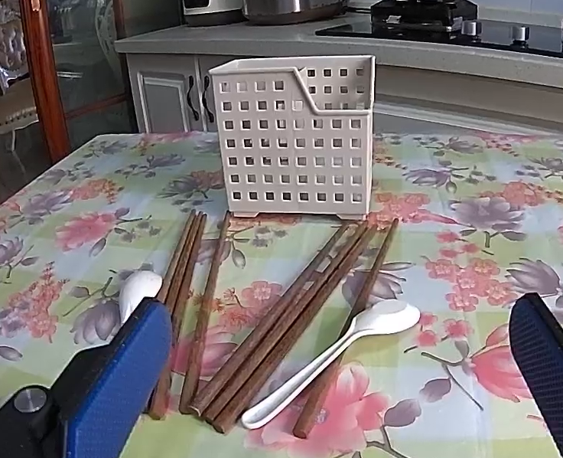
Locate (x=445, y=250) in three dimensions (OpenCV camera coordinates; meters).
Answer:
(0.145, 0.021, 0.402)

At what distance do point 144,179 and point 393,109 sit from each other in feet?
1.76

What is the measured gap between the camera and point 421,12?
0.97 metres

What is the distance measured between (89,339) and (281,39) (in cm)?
83.1

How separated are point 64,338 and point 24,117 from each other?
247.3cm

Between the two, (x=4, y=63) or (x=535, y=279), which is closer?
(x=535, y=279)

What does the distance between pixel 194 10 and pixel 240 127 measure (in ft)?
3.86

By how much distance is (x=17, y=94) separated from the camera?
8.606 feet

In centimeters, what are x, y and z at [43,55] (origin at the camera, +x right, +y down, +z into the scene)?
(-79.1, -53.1, 132.0)

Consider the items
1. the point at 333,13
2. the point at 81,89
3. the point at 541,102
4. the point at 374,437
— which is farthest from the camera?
the point at 81,89

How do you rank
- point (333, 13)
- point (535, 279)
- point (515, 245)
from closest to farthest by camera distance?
1. point (535, 279)
2. point (515, 245)
3. point (333, 13)

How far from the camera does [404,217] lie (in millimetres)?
459

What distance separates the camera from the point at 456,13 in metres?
0.94

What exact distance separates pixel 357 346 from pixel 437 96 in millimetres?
654

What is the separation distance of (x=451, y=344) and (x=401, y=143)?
38.3 cm

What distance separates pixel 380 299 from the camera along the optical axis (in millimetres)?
359

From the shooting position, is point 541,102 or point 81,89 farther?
point 81,89

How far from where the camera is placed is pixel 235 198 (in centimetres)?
47.1

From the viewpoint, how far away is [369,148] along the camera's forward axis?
0.42 metres

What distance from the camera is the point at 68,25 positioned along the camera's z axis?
1.41 m

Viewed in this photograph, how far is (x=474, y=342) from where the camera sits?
0.993 ft

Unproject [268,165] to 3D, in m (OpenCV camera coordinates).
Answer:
(-0.013, -0.060, 0.447)
